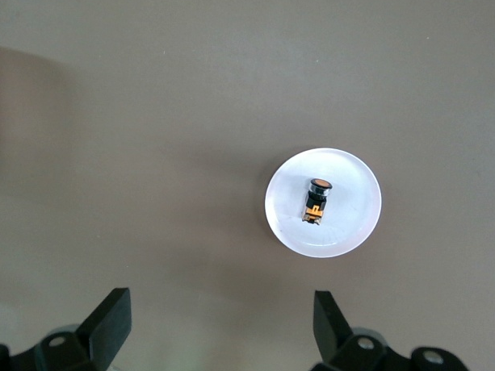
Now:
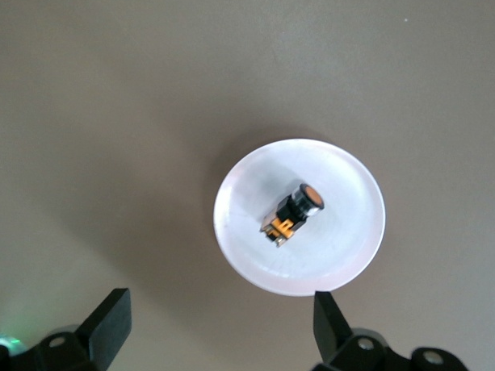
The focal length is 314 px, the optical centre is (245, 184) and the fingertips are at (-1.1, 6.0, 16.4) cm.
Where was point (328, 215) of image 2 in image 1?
[339, 190]
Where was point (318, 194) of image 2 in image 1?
[325, 181]
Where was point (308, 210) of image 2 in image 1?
[323, 192]
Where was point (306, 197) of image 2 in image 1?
[317, 186]
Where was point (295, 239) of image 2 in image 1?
[326, 215]
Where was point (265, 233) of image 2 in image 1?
[306, 220]
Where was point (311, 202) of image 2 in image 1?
[322, 187]
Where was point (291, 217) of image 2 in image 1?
[316, 202]
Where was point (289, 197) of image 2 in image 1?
[308, 191]
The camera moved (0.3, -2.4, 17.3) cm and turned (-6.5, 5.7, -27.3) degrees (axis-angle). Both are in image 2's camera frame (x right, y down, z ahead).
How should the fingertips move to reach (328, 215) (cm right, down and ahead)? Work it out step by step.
Same point in image 1: (339, 190)
Lens distortion: small
Corrected for the turn = (339, 190) rotated by (6.5, -5.7, 27.3) degrees = (302, 190)
Parallax in x = 302 - 328 = -26 px
Pixels from centre = 302 - 245 = 57 px
Depth = (focal length * move right - pixels from centre * move ahead) / parallax = (314 * 0.3 - 57 * 17.3) / (-26) = (94.2 - 986.1) / (-26) = -891.9 / (-26) = 34.3 cm
Right of the camera = (x - centre x) * depth / focal length = (328 - 245) * 34.3 / 314 = 9.1 cm
Down from the camera = (y - centre y) * depth / focal length = (215 - 184) * 34.3 / 314 = 3.4 cm
Offset = (right, down, depth) - fingertips = (9.1, 3.4, 34.3) - (-1.1, 6.0, 16.4) = (10.2, -2.6, 17.9) cm
Would closing now pinch that exact spot? no
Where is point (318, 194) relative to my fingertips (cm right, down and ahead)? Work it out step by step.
Same point in image 1: (325, 181)
Lens distortion: small
Corrected for the turn = (325, 181) rotated by (6.5, -5.7, 27.3) degrees = (295, 176)
Parallax in x = 295 - 318 = -23 px
Pixels from centre = 295 - 245 = 50 px
Depth = (focal length * move right - pixels from centre * move ahead) / parallax = (314 * 0.3 - 50 * 17.3) / (-23) = (94.2 - 865) / (-23) = -770.8 / (-23) = 33.5 cm
Right of the camera = (x - centre x) * depth / focal length = (318 - 245) * 33.5 / 314 = 7.8 cm
Down from the camera = (y - centre y) * depth / focal length = (194 - 184) * 33.5 / 314 = 1.1 cm
Offset = (right, down, depth) - fingertips = (7.8, 1.1, 33.5) - (-1.1, 6.0, 16.4) = (8.9, -4.9, 17.1) cm
Would closing now pinch that exact spot? no
